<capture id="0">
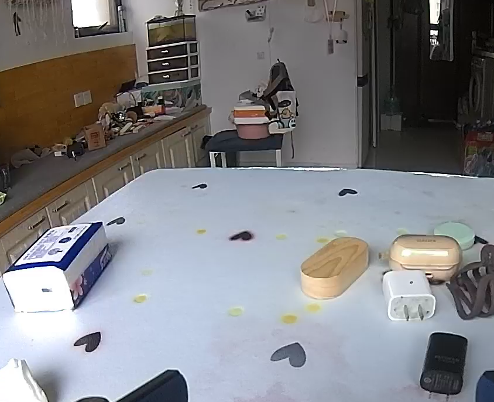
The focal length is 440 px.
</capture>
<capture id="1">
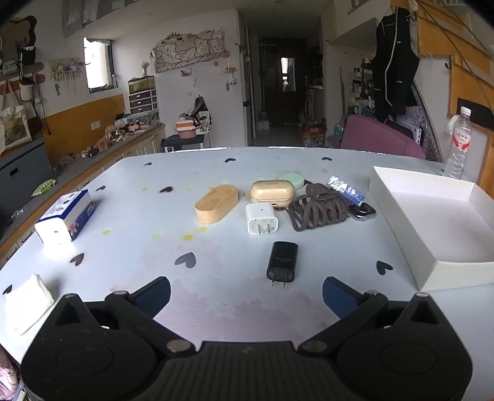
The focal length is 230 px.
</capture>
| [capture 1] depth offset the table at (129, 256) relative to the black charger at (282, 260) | 45 millimetres |
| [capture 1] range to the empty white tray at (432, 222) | 312 millimetres |
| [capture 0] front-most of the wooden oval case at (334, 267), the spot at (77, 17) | The wooden oval case at (334, 267) |
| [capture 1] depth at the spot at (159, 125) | 2603 millimetres |
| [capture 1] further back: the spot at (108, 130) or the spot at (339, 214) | The spot at (108, 130) |
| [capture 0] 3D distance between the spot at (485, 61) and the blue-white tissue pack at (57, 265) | 3912 millimetres |
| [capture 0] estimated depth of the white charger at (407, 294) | 345 millimetres |
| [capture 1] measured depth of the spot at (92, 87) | 1981 millimetres |
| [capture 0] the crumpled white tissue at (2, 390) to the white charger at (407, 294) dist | 347 millimetres |
